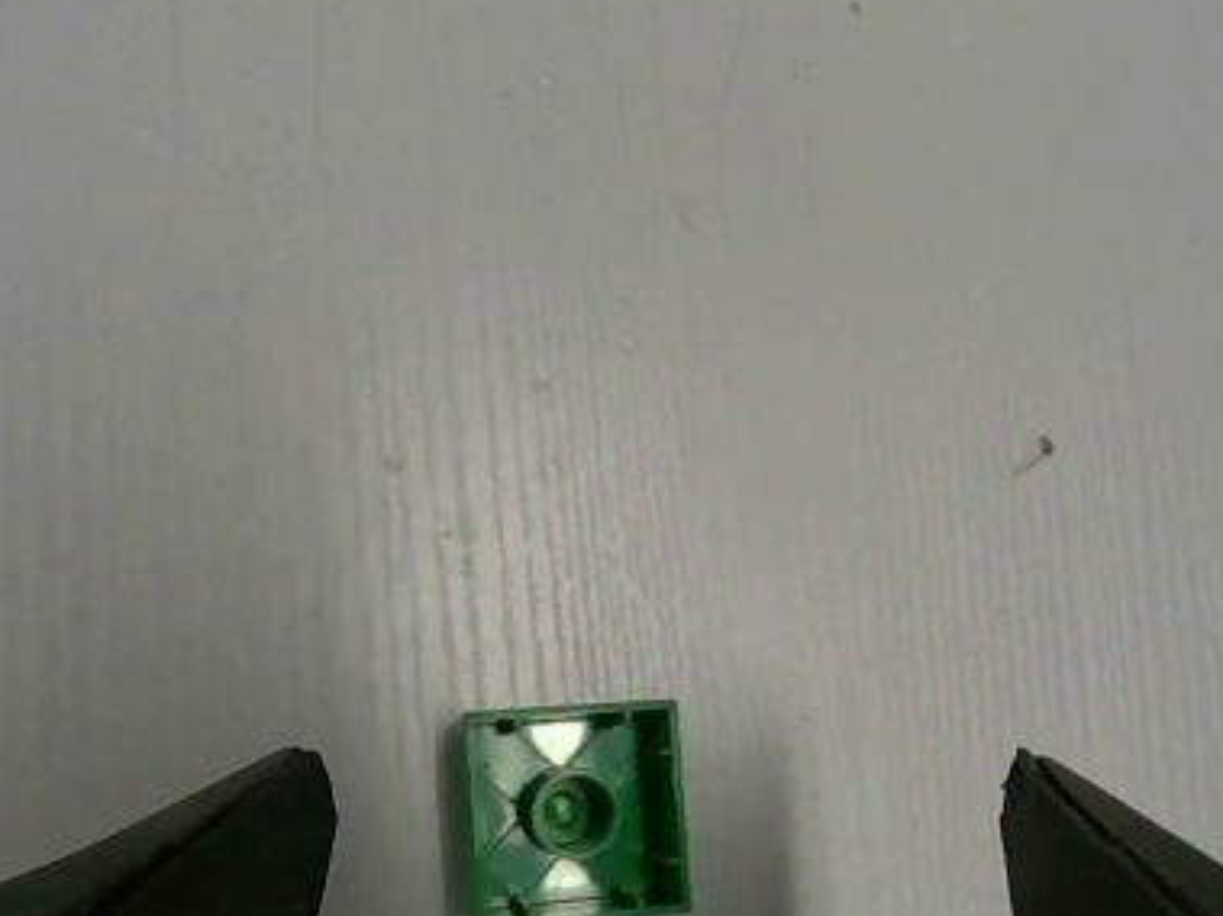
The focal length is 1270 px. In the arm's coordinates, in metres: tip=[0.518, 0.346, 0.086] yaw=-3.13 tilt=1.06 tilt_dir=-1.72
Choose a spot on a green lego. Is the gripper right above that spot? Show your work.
Green lego: pixel (569, 788)
Where the gripper would land: (587, 795)
Gap right in the picture ≈ -0.003 m
Gap up in the picture ≈ 0.001 m
Picture right, in the arm's axes = (cos(yaw), sin(yaw)) = (cos(-3.13), sin(-3.13)) = (-1.000, -0.012)
Picture up, in the arm's axes = (-sin(yaw), cos(yaw)) = (0.012, -1.000)
Move = gap right × picture right + gap up × picture up = -0.003 × (-1.000, -0.012) + 0.001 × (0.012, -1.000) = (0.003, -0.001) m
New position = tip + move = (0.518, 0.346) + (0.003, -0.001) = (0.521, 0.345) m
Distance to move = √(0.003² + (-0.001)²) = 0.003 m
Lined up (within 0.02 m)? 0.003 < 0.02, so yes
